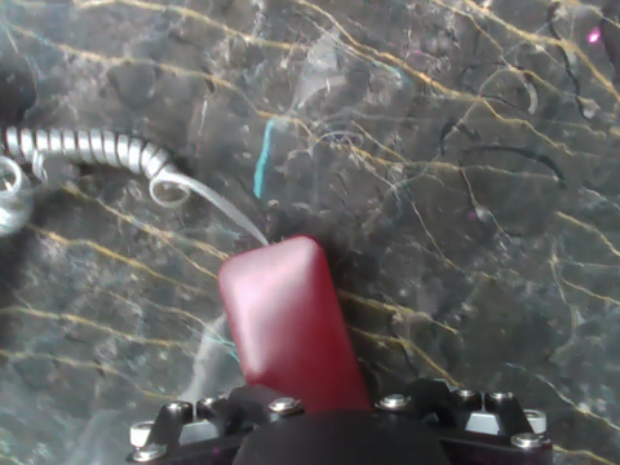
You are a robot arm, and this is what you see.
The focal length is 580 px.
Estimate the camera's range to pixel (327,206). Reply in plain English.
0.253 m.
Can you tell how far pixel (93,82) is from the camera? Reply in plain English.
I'd estimate 0.245 m.
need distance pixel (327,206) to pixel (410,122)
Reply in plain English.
Roughly 0.050 m.
